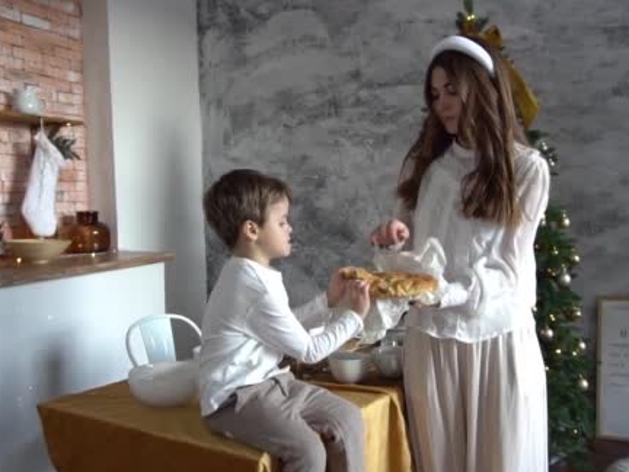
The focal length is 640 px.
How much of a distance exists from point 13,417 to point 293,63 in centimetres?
252

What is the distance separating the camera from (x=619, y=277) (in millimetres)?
3166

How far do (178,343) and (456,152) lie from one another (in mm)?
2882

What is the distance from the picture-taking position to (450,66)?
1591 mm

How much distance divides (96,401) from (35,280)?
3.39 ft

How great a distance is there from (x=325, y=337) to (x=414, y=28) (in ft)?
8.36

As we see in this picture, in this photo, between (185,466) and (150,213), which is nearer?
(185,466)

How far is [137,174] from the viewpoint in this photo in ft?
12.0

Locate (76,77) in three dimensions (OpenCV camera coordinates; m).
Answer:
(-1.33, -0.88, 3.52)

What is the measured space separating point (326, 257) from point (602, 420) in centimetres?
170

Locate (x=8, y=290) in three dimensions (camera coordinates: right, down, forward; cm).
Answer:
(-119, 21, 244)

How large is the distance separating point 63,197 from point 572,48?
273cm

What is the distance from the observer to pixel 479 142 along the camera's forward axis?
62.1 inches

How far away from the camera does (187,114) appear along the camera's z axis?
4.09 m

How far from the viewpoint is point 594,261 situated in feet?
10.5

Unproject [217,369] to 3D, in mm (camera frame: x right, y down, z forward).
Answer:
(-219, 301, 1436)

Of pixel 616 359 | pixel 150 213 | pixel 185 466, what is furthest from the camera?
pixel 150 213

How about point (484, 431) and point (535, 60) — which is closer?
point (484, 431)

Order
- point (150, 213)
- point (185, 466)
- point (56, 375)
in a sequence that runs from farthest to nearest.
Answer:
point (150, 213)
point (56, 375)
point (185, 466)

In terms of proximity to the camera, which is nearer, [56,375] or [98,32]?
[56,375]

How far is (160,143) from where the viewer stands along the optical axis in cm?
385

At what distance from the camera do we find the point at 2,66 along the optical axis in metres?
3.10

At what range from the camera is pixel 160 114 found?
3845mm
